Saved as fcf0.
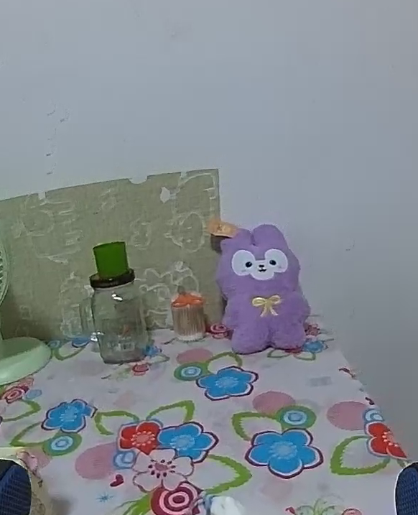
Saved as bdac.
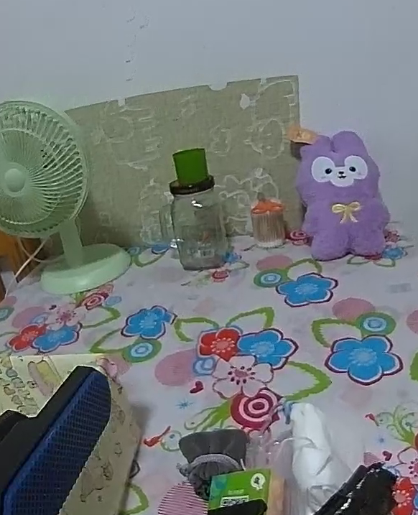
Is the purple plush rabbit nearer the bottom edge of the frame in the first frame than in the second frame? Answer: yes
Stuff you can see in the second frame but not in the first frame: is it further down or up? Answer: down
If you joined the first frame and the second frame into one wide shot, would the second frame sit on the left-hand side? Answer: yes
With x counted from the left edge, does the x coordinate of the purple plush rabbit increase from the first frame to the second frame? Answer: yes
